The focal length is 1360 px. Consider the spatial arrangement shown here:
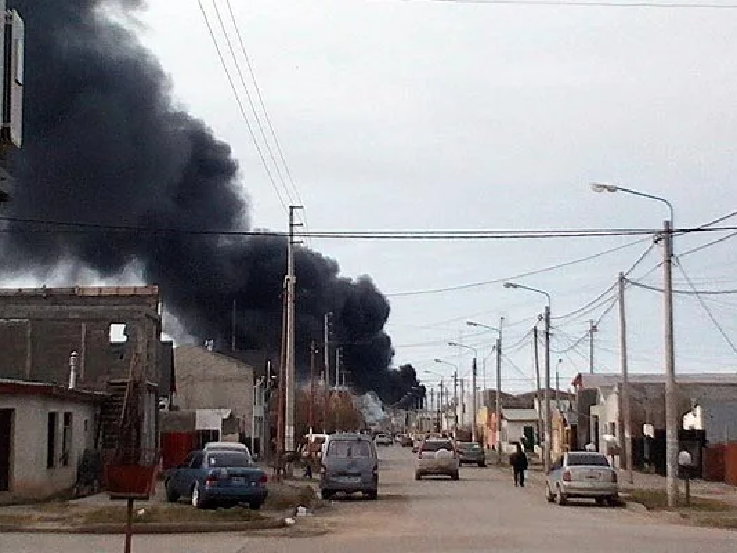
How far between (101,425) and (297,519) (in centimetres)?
1373

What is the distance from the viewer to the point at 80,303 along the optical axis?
52.5 meters

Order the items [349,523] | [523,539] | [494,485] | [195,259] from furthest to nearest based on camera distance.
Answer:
1. [195,259]
2. [494,485]
3. [349,523]
4. [523,539]

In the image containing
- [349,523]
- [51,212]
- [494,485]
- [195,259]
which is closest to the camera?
[349,523]

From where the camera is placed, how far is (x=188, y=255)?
77751 millimetres

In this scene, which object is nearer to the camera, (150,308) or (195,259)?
(150,308)

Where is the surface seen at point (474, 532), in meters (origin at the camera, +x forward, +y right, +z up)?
(25.89, 2.02, -4.87)

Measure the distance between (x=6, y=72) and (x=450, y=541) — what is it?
13.7 meters

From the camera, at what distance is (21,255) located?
206 feet

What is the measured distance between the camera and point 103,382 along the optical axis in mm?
48134

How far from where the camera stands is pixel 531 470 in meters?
69.2

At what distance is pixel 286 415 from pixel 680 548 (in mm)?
25339

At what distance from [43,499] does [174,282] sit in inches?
1699

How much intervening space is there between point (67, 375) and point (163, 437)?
6.65 m

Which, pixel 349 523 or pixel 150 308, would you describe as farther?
pixel 150 308

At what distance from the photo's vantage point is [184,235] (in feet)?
245

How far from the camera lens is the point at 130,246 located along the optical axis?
7041cm

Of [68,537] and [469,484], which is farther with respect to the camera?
[469,484]

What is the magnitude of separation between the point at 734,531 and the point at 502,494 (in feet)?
52.1

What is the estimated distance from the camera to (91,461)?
129 ft

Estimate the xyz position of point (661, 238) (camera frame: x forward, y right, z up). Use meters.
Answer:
(36.41, 7.82, 1.01)

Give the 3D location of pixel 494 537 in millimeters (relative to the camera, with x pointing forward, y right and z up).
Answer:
(24797, 2289, -4743)

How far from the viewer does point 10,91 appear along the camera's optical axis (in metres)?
12.9
